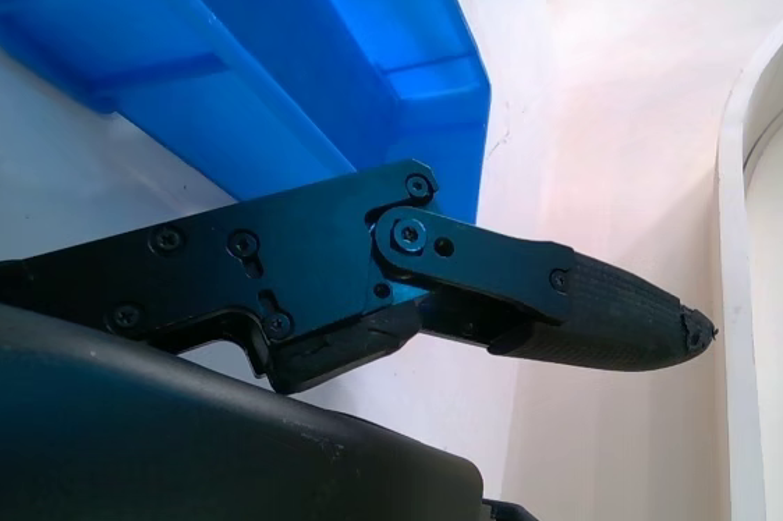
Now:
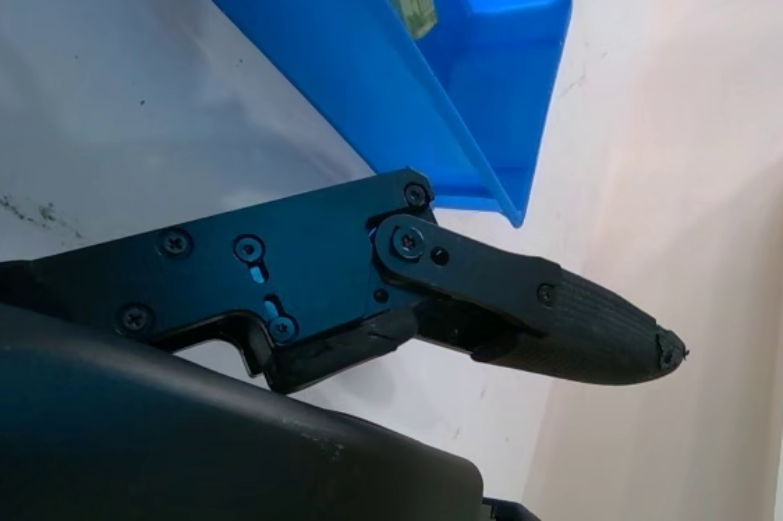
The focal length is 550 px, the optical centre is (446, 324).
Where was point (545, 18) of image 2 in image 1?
[468, 98]
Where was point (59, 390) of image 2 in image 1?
on the gripper
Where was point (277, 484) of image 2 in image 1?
on the gripper
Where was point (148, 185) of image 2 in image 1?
hidden
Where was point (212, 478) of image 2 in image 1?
on the gripper
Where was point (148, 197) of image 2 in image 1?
hidden
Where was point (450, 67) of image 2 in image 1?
[385, 149]
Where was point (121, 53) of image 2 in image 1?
[80, 198]
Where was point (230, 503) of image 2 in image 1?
on the gripper
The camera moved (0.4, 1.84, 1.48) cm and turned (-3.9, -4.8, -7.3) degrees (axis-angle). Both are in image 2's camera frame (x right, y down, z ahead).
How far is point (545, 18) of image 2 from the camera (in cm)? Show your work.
In image 1: (468, 98)
Lens distortion: small
With the camera's turn undone = (468, 98) rotated by (3.9, 4.8, 7.3) degrees = (548, 59)
Shift in y = 59 - 18 = 41 px
Pixels from centre = 59 - 324 = -265 px
Depth = (focal length · move down - pixels from centre · move ahead) / shift = (550 · 1.84 - (-265) · 1.48) / 41 = (1012 - (-392.2)) / 41 = 1404.2 / 41 = 34.2 cm
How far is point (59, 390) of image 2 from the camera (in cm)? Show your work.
In image 1: it moves with the camera, so can't triangulate
Depth by eye ≈ 4.9 cm
